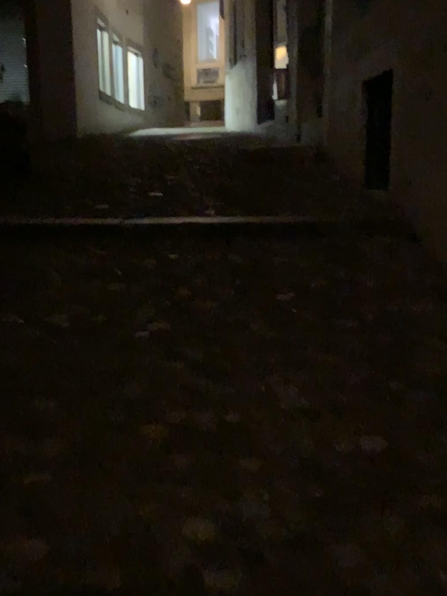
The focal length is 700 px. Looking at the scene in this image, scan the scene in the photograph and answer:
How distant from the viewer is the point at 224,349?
9.07 feet

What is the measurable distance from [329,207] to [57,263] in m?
1.90

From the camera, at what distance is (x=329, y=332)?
2890 mm

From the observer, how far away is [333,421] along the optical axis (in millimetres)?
2279

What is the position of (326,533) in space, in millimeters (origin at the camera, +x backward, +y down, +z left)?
(-1795, 608, -266)

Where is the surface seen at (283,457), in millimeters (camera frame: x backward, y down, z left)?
(-2104, 482, -182)

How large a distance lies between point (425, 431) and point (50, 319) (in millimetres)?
1618

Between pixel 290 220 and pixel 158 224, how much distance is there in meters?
0.81

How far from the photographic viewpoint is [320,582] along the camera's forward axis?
1639mm

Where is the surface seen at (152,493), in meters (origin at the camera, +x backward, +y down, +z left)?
(-1.92, 0.54, 0.20)

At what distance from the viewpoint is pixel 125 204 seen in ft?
15.6

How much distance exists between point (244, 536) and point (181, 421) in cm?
57

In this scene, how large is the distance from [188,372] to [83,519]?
2.86ft

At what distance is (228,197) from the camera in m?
4.92

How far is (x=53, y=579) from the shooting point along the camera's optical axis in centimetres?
161

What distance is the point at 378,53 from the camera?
474cm

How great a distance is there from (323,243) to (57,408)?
2.13 m

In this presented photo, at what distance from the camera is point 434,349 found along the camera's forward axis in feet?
8.96
